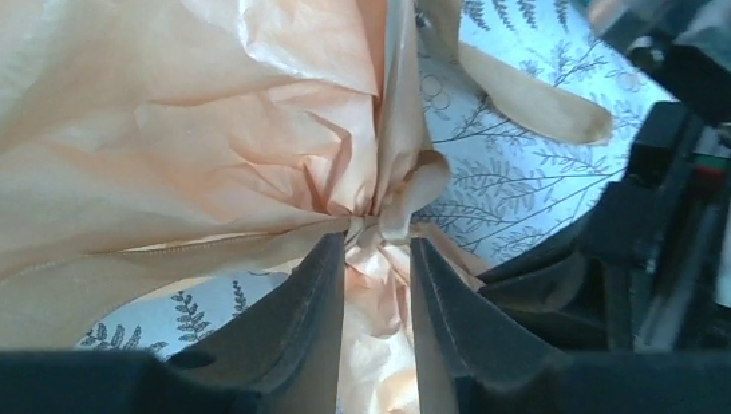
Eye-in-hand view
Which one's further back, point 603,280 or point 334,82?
point 334,82
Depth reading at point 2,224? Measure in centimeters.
15.9 cm
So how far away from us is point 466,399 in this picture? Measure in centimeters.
6.0 cm
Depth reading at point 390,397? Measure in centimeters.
21.0 cm
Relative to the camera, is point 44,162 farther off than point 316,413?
yes
